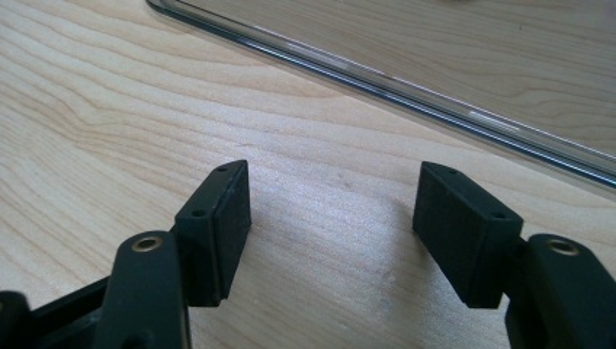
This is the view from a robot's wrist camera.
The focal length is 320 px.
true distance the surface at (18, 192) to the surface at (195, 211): 9.4 cm
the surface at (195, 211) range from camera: 6.3 cm
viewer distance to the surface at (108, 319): 4.5 cm
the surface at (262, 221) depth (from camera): 10.7 cm
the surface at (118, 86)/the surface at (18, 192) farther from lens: the surface at (118, 86)
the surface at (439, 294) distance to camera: 9.5 cm
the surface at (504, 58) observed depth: 14.6 cm
